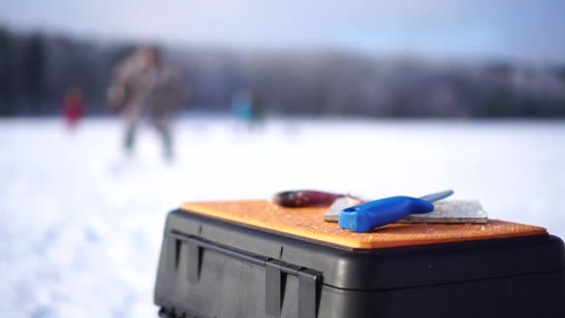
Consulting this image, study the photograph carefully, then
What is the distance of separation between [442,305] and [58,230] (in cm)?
296

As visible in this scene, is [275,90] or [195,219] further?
[275,90]

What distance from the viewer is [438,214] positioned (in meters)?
1.79

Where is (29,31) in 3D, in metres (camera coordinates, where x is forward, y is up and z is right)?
(41.15, 7.91, -15.70)

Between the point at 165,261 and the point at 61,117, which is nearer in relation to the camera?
the point at 165,261

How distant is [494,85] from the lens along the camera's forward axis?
149 ft

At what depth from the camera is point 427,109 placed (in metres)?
46.9

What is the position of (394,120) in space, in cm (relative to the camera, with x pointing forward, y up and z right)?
(3603, 211, 606)

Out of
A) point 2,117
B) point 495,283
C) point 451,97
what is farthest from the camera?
point 451,97

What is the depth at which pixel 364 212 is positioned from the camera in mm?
1583

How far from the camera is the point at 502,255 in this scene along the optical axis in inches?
62.2

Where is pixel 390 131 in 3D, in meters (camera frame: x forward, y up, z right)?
(20.31, 0.83, 3.30)

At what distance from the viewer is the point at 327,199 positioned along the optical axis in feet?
7.24

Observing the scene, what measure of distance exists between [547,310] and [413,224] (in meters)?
0.39

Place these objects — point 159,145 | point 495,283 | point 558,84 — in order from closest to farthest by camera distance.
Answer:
point 495,283 → point 159,145 → point 558,84

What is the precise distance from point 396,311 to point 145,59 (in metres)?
7.50

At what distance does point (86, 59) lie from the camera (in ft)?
140

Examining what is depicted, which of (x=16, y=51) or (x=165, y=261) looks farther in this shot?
(x=16, y=51)

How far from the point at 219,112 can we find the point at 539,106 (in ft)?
64.8

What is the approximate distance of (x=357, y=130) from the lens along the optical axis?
20.7 metres

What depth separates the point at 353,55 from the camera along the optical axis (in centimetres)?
5214

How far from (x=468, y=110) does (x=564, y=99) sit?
6.24 metres

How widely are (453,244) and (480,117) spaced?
42.9m
